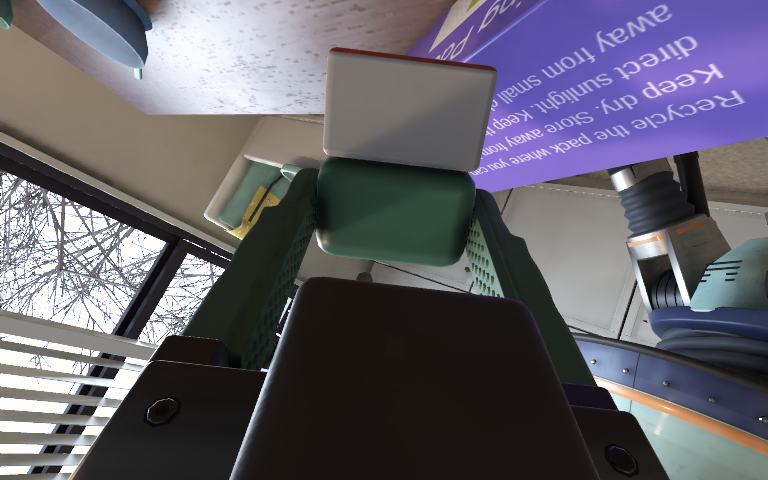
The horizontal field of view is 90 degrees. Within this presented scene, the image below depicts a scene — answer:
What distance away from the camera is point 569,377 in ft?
0.269

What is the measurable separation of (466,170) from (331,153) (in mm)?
48

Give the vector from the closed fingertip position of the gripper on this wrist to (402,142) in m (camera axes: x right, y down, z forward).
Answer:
(0.002, -0.015, -0.035)

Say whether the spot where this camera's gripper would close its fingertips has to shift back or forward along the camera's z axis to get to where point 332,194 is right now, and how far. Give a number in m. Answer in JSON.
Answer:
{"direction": "back", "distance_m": 0.029}

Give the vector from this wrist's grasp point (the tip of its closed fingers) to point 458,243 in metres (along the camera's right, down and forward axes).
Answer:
(0.024, 0.020, -0.022)

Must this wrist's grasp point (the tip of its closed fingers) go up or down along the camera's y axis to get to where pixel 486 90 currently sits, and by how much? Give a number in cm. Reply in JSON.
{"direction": "up", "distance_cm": 3.0}

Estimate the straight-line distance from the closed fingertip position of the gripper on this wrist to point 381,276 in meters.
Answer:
1.850

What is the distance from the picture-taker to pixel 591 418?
0.063m

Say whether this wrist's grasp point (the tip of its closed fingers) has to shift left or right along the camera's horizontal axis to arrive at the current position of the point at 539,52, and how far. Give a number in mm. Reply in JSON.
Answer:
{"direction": "right", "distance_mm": 59}

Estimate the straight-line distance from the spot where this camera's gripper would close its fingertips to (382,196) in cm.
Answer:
3.0

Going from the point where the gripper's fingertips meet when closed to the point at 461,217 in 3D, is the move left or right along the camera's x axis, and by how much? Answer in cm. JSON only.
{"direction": "right", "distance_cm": 2.4}

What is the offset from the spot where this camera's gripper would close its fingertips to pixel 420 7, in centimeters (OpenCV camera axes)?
(2.2, -14.6, 10.6)

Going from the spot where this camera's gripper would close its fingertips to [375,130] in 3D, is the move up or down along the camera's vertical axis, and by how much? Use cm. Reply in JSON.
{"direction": "up", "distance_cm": 1.8}

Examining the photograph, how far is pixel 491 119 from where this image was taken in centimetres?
21.3

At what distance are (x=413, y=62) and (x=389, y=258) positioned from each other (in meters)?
0.069

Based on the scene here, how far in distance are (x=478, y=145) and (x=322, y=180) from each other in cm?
5.6

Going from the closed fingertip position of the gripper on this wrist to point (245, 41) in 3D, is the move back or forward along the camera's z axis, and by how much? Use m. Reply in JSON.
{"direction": "forward", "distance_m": 0.251}

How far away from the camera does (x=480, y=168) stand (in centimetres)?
26.9

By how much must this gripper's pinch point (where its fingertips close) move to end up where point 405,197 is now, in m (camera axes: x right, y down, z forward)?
(0.003, 0.004, -0.030)

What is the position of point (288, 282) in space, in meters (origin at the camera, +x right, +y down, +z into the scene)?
(-0.028, 0.012, 0.114)
